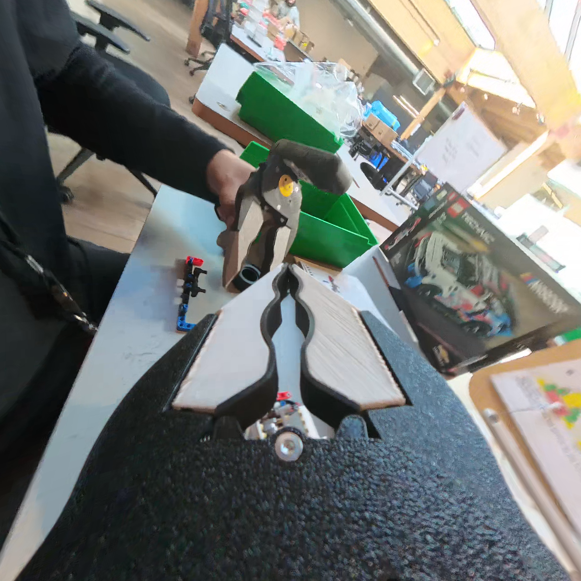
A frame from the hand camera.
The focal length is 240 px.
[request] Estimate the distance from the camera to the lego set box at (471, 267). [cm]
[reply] 56.4 centimeters
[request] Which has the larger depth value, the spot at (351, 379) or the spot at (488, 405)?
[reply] the spot at (488, 405)
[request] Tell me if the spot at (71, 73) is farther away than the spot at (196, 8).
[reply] no
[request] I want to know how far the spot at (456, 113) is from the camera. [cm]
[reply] 248.2 centimeters
